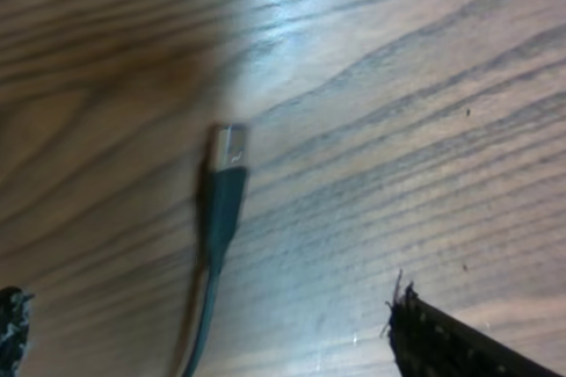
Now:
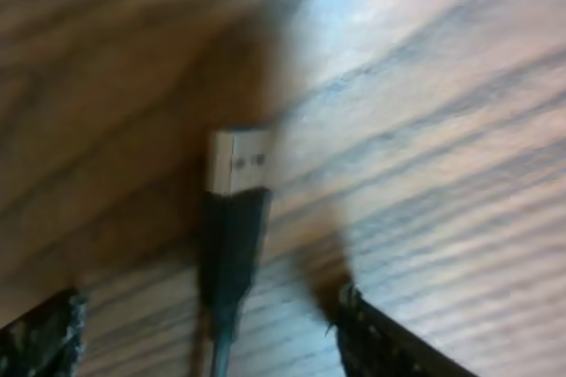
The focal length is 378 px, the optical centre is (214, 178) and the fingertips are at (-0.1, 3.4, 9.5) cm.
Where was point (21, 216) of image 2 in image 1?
[76, 183]
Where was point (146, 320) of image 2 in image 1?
[159, 261]
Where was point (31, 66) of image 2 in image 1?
[94, 81]
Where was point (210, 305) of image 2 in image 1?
[204, 246]
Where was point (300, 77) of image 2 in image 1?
[271, 94]
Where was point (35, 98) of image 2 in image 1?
[95, 102]
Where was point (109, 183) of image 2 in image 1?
[140, 161]
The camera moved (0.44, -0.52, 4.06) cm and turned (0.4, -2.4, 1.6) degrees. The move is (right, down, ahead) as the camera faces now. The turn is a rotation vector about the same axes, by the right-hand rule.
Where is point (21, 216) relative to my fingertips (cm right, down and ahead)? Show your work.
Match in image 1: (76, 183)
Lens distortion: small
With the camera's turn undone = (76, 183) rotated by (-0.4, 2.4, -1.6) degrees = (94, 189)
Disparity in x = 94 - 21 = 73 px
Pixels from centre = 94 - 214 = -120 px
Depth = (focal length × move right - pixels from centre × move ahead) / disparity = (378 × 0.44 - (-120) × 4.06) / 73 = (166.32 - (-487.2)) / 73 = 653.52 / 73 = 9.0 cm
Right of the camera = (x - centre x) × depth / focal length = (21 - 214) × 9.0 / 378 = -4.6 cm
Down from the camera = (y - centre y) × depth / focal length = (216 - 178) × 9.0 / 378 = 0.9 cm
Offset = (right, down, depth) - fingertips = (-4.6, 0.9, 9.0) - (-0.1, 3.4, 9.5) = (-4.5, -2.5, -0.5) cm
Between the fingers? no
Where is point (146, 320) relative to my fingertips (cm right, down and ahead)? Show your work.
Match in image 1: (159, 261)
Lens distortion: small
With the camera's turn undone = (159, 261) rotated by (-0.4, 2.4, -1.6) degrees = (177, 265)
Disparity in y = 265 - 320 = -55 px
Pixels from centre = 265 - 178 = 87 px
Depth = (focal length × move down - pixels from centre × move ahead) / disparity = (378 × (-0.52) - 87 × 4.06) / (-55) = (-196.56 - 353.22) / (-55) = -549.78 / (-55) = 10.0 cm
Right of the camera = (x - centre x) × depth / focal length = (146 - 214) × 10.0 / 378 = -1.8 cm
Down from the camera = (y - centre y) × depth / focal length = (320 - 178) × 10.0 / 378 = 3.8 cm
Offset = (right, down, depth) - fingertips = (-1.8, 3.8, 10.0) - (-0.1, 3.4, 9.5) = (-1.7, 0.4, 0.5) cm
Between the fingers? yes
